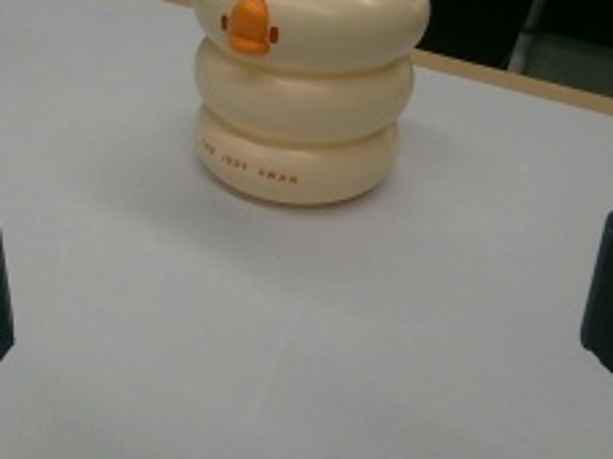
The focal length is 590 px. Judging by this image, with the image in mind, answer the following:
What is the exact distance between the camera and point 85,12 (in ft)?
1.539

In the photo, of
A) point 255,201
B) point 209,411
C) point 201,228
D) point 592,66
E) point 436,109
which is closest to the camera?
point 209,411

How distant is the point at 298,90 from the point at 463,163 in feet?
0.421

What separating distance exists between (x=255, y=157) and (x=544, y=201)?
15.0 centimetres

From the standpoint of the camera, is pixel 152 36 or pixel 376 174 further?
pixel 152 36

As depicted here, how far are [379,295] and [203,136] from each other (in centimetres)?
11.0

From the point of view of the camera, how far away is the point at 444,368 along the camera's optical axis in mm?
208

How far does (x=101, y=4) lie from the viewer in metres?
0.490

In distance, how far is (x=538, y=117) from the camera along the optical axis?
38.8 centimetres

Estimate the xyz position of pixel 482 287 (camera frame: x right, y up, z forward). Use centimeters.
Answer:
(7.0, -2.3, 24.5)

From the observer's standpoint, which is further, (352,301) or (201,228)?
(201,228)

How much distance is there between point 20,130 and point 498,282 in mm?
251

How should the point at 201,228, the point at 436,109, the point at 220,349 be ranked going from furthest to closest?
the point at 436,109 > the point at 201,228 > the point at 220,349

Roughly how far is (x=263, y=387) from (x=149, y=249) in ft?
0.269

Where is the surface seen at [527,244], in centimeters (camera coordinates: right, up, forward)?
(9.8, -0.6, 27.3)

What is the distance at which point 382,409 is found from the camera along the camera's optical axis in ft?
0.625

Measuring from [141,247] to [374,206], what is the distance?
0.364 feet

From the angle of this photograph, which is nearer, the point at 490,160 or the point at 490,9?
the point at 490,160

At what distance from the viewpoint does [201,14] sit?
0.796 feet

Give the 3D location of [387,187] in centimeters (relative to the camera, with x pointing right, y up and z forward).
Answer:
(4.0, 2.1, 29.9)

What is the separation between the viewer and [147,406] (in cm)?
18.0

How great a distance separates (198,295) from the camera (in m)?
0.222

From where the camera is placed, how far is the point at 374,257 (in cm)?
25.2
